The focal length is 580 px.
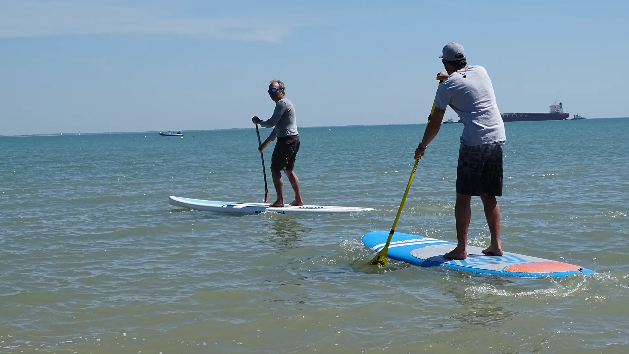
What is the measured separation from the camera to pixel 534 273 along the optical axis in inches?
198

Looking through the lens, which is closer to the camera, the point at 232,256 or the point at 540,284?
the point at 540,284

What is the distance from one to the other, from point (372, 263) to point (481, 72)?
2.09 metres

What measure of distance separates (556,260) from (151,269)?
4.10 meters

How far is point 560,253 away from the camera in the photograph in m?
6.07

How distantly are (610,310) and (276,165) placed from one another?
19.0ft

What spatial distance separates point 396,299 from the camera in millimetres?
4660

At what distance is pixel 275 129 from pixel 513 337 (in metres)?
6.08

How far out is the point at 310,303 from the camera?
4.65 meters

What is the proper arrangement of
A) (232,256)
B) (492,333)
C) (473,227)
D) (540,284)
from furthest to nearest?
(473,227) > (232,256) > (540,284) > (492,333)

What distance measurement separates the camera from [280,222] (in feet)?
28.7

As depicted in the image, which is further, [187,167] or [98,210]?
[187,167]

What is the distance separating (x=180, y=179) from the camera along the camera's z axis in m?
18.2

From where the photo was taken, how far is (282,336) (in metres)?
4.01

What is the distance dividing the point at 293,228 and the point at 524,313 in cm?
435

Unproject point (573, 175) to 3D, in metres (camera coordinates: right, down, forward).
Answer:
(6.57, -0.03, 14.62)

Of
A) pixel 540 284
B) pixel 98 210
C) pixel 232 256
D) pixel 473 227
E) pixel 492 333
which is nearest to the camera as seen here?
pixel 492 333

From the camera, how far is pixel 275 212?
9.41m

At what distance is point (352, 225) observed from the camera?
8297mm

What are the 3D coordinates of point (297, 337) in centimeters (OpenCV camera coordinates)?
(-12, 111, 399)

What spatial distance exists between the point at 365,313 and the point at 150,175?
16.7m

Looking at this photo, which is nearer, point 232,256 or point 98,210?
point 232,256

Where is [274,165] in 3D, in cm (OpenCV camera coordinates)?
(-64, -19, 916)
